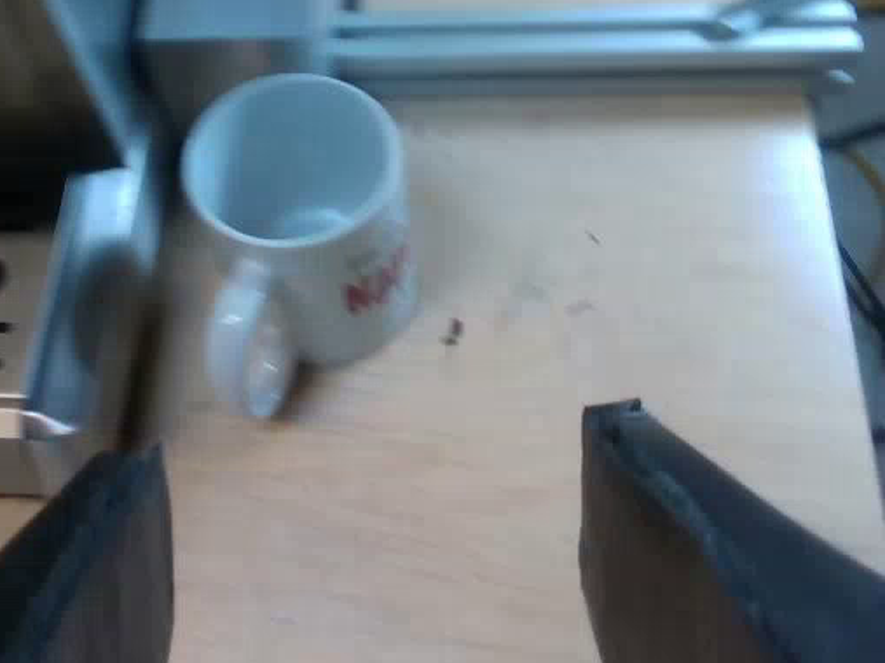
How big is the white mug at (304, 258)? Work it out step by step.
True size ≈ 12.2 cm
Opposite edges: (281, 75), (318, 364)
Apparent size = √((318 - 281)² + (364 - 75)²) = 291 px
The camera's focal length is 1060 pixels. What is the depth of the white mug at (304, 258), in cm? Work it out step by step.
Distance from the camera = focal length · true size / apparent size = 1060 · 12.2 / 291 = 44.4 cm
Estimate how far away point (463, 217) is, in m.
0.494
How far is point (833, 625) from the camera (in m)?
0.074
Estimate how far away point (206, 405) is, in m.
0.457
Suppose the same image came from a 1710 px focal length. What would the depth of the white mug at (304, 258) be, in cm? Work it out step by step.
Distance from the camera = focal length · true size / apparent size = 1710 · 12.2 / 291 = 71.7 cm
